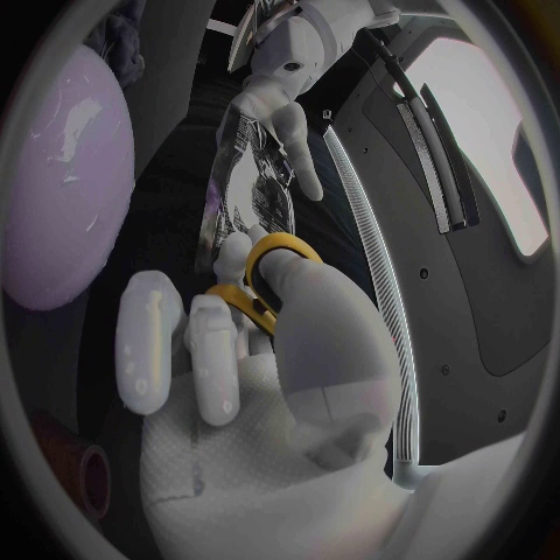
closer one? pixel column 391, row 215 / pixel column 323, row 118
pixel column 391, row 215
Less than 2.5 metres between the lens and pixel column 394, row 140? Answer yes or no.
yes
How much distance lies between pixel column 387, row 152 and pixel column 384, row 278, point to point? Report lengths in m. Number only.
1.12
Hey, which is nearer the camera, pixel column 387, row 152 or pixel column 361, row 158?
pixel column 387, row 152
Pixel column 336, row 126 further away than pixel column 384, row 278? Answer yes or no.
yes
